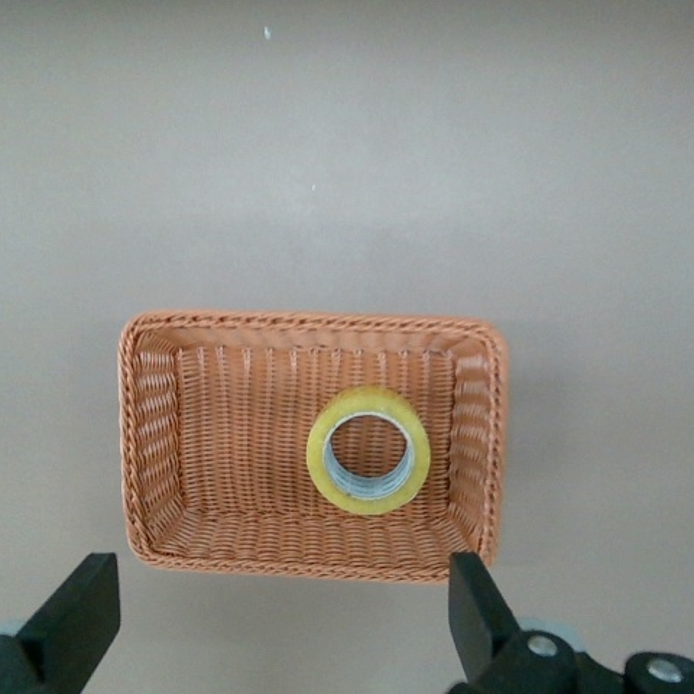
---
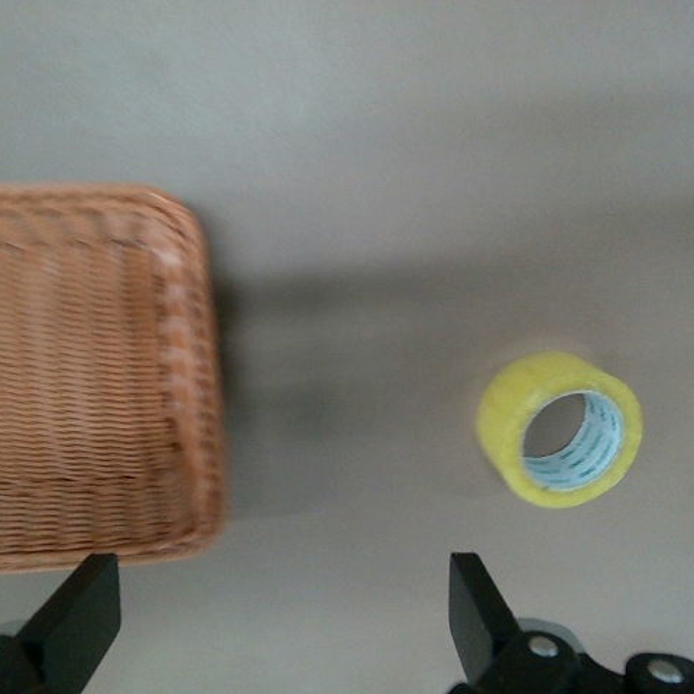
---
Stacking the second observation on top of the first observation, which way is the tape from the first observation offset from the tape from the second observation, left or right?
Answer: left
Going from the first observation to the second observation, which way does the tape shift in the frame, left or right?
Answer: right
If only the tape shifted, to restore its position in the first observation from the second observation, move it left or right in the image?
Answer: left
